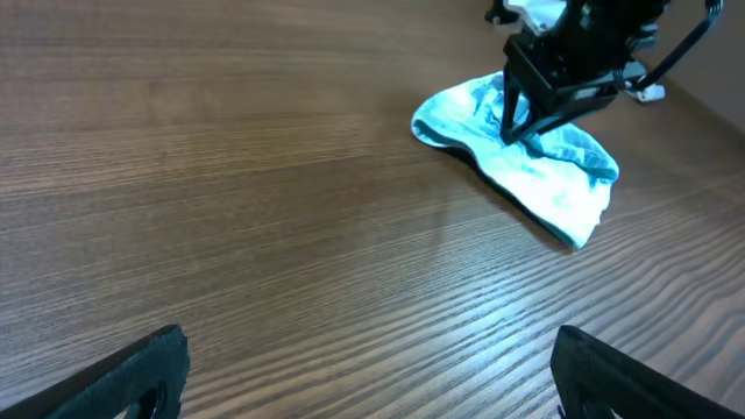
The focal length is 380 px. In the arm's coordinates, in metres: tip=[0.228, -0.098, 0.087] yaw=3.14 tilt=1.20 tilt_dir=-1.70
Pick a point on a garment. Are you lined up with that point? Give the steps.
Garment: at (554, 169)
Going straight down, the gripper lands: below the image
Gap right in the image ≈ 0.217 m
Gap up in the image ≈ 0.235 m
Image right, in the arm's axes = (cos(yaw), sin(yaw)) = (cos(3.14), sin(3.14)) = (-1.000, 0.002)
Image up, in the arm's axes = (-sin(yaw), cos(yaw)) = (-0.002, -1.000)
Move = gap right * image right + gap up * image up = 0.217 * (-1.000, 0.002) + 0.235 * (-0.002, -1.000) = (-0.217, -0.235) m
Target = tip + move = (0.228, -0.098) + (-0.217, -0.235) = (0.011, -0.333) m
Length of the move = sqrt((-0.217)^2 + (-0.235)^2) = 0.320 m
Lined up (within 0.02 m)? 0.320 >= 0.02, so no
